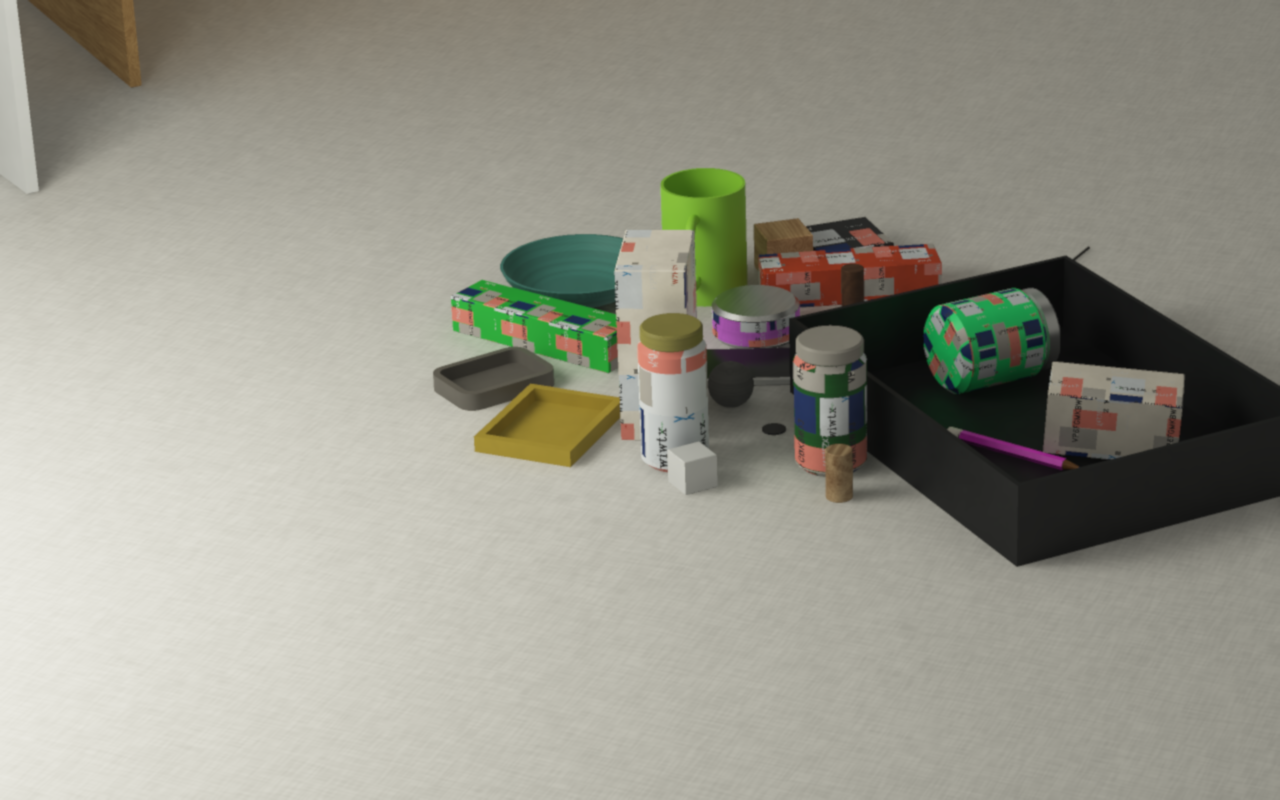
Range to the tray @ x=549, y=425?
10.0 ft.
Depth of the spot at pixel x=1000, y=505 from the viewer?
9.1 ft.
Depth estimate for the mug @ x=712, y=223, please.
10.6 ft.
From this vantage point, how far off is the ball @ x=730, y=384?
10.0 ft.
